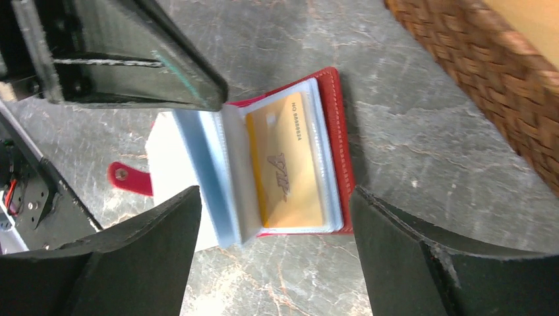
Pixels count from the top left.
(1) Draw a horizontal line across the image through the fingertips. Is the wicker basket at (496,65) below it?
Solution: no
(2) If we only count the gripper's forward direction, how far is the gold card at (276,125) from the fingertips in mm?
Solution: 58
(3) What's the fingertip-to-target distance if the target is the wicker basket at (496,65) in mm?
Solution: 107
